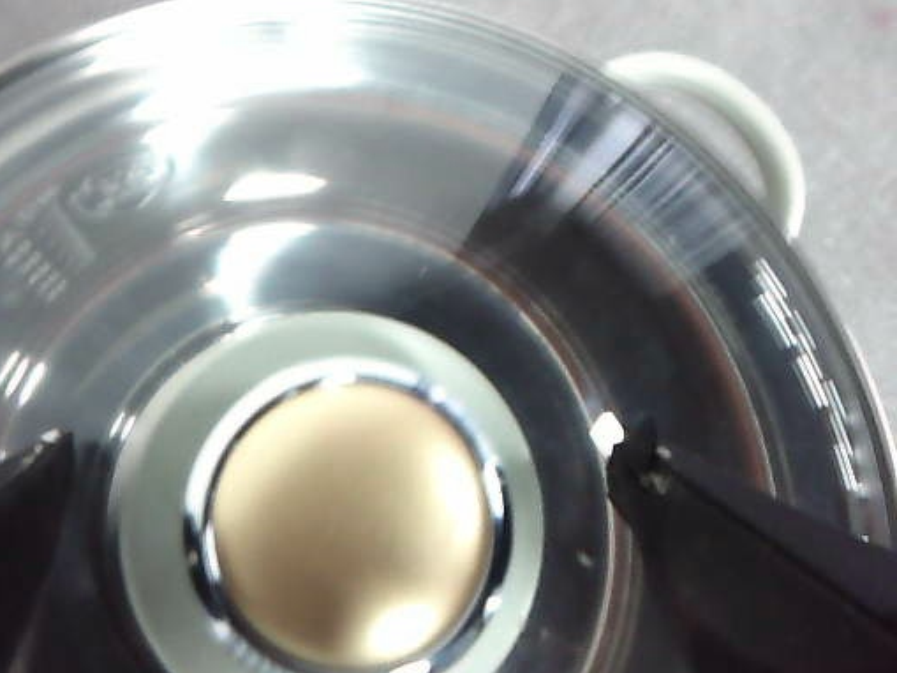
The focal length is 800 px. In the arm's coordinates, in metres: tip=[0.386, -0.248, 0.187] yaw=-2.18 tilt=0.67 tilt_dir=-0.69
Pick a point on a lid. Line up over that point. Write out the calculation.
Lid: at (233, 215)
Going straight down, the gripper lands at: (345, 456)
Gap right in the image ≈ -0.024 m
Gap up in the image ≈ 0.065 m
Image right, in the arm's axes = (cos(yaw), sin(yaw)) = (cos(-2.18), sin(-2.18)) = (-0.572, -0.820)
Image up, in the arm's axes = (-sin(yaw), cos(yaw)) = (0.820, -0.572)
Move = gap right · image right + gap up · image up = -0.024 · (-0.572, -0.820) + 0.065 · (0.820, -0.572) = (0.067, -0.017) m
New position = tip + move = (0.386, -0.248) + (0.067, -0.017) = (0.453, -0.265) m
Distance to move = √(0.067² + (-0.017)²) = 0.069 m
Lined up before the move (within 0.02 m)? 0.069 ≥ 0.02, so no
